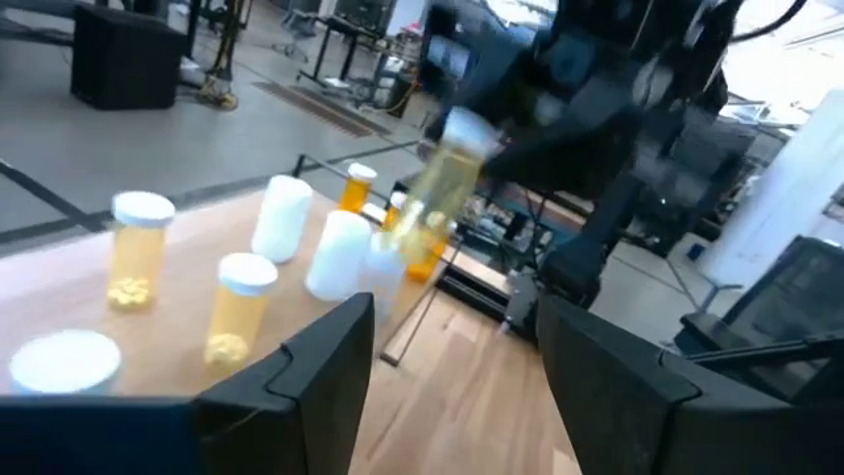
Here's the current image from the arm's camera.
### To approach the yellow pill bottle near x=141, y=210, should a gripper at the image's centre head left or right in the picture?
left

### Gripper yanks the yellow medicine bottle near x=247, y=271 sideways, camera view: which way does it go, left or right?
right

